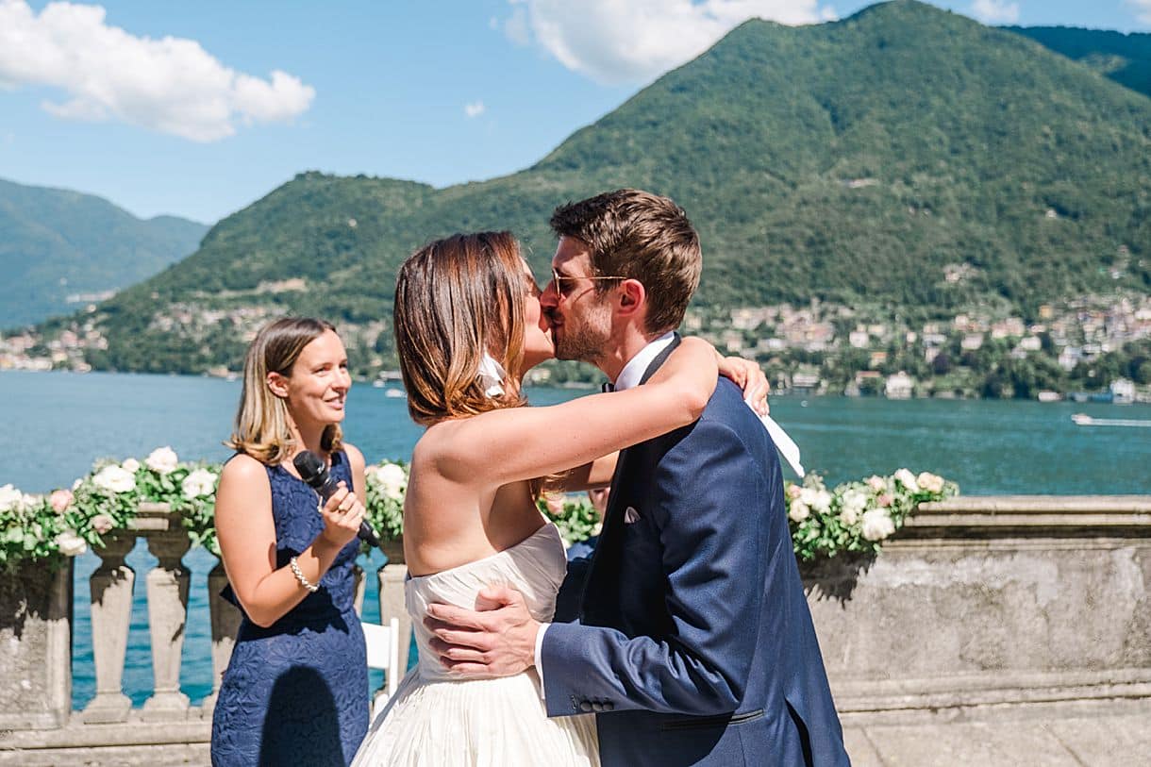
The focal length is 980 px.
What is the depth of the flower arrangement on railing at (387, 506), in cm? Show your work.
Edge pixels: (390, 460), (384, 553)
True size: about 38.3 cm
Apparent size = sqrt((390 - 384)^2 + (553 - 460)^2) = 93 px
Depth = focal length * true size / apparent size = 980 * 38.3 / 93 = 403.6 cm
